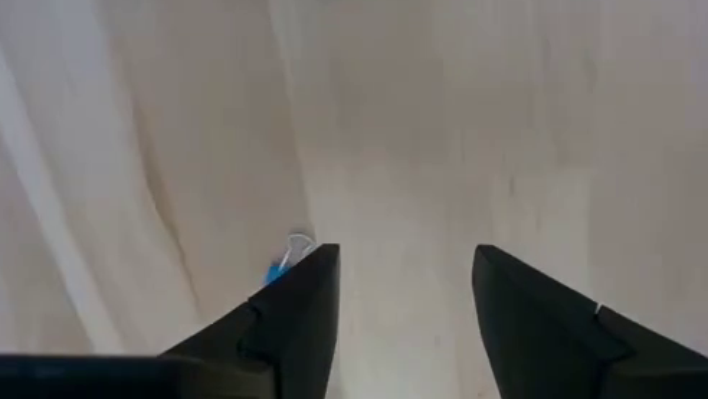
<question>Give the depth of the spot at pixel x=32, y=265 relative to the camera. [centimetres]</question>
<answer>17.3cm.</answer>
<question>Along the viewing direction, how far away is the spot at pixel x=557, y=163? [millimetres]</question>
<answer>149mm.</answer>
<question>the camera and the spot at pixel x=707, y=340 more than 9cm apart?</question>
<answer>Yep.</answer>
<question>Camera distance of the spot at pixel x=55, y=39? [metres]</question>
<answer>0.142m.</answer>
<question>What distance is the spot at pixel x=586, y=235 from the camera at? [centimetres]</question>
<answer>15.8cm.</answer>
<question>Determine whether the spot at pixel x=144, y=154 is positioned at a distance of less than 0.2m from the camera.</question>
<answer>Yep.</answer>
